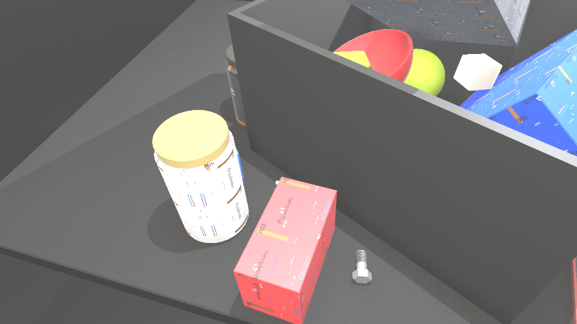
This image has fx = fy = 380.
Please tell me the depth of the cube at [477, 72] as seen from the camera.
44.4 centimetres
i need the depth for the jar at [202, 174]
38.3 centimetres
camera to the spot at [259, 317] distance pls
41.1 centimetres
For this image, determine the depth of the spot at [548, 231].
29.3 centimetres
What is the depth value of the bolt at [361, 269]?
42.8 centimetres
